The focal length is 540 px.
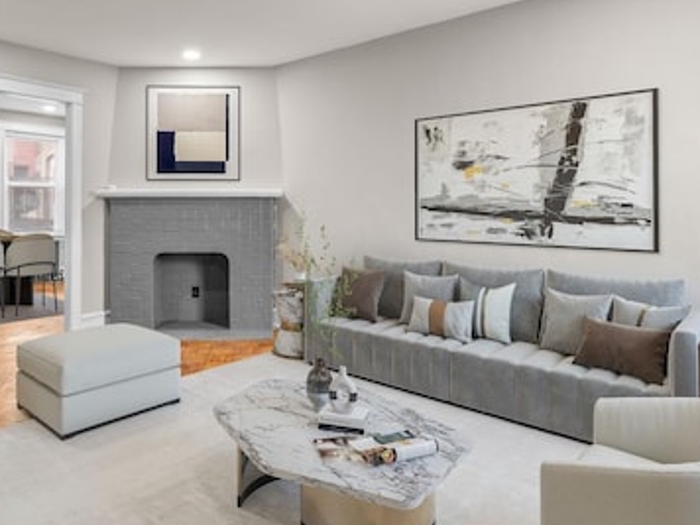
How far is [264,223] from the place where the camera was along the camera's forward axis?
17.8 ft

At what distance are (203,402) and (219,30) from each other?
2904mm

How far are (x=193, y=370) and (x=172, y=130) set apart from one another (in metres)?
2.52

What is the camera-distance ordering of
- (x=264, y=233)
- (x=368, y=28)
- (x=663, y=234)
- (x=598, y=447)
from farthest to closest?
1. (x=264, y=233)
2. (x=368, y=28)
3. (x=663, y=234)
4. (x=598, y=447)

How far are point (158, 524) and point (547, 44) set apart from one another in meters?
3.76

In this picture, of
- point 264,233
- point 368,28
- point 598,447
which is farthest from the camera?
point 264,233

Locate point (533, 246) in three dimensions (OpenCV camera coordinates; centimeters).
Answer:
(126, -14, 414)

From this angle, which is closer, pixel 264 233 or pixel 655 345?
pixel 655 345

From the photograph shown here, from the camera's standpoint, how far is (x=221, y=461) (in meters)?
2.76

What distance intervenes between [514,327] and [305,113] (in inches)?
111

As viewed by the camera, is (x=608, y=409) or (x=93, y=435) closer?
(x=608, y=409)

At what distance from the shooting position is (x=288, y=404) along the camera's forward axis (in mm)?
2604

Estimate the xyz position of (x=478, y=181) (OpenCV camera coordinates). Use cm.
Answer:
(94, -63, 429)

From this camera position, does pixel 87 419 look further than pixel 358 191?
No

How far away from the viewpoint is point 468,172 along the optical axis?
433 centimetres

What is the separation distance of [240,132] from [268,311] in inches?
73.4

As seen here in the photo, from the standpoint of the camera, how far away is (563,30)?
12.7ft

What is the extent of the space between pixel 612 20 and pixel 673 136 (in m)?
0.84

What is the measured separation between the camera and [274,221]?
18.0ft

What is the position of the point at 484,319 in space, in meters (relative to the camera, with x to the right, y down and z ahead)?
(0.86, 0.36, 3.89)

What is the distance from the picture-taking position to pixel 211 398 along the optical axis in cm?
359

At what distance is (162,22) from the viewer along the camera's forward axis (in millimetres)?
3928

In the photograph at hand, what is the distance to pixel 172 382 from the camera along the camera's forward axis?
3392 millimetres
